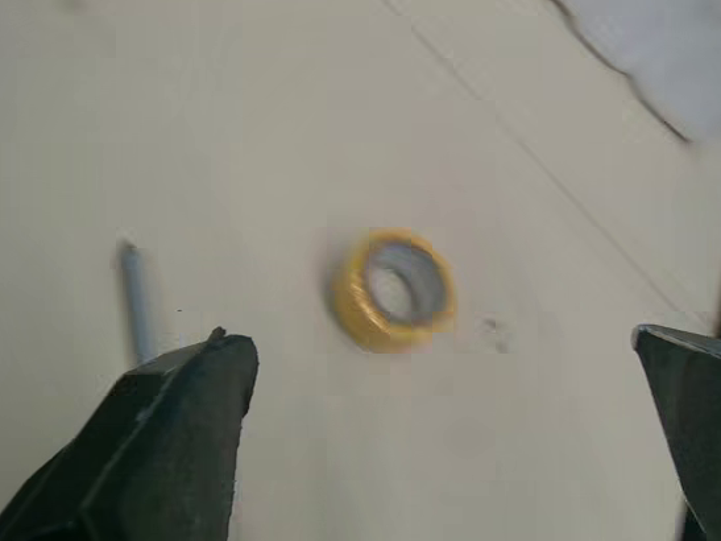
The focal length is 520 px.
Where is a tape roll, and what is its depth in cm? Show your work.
Location: (401, 254)
Endpoints: (381, 230), (403, 349)
Span in pixels = √((403 - 381)² + (349 - 230)²) = 121 px
Actual span ≈ 4.8 cm
Depth = focal length × actual span / span in pixels = 520 × 4.8 / 121 = 20.6 cm
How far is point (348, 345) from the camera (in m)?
0.198
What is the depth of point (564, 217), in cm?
31.1
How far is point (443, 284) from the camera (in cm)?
21.5
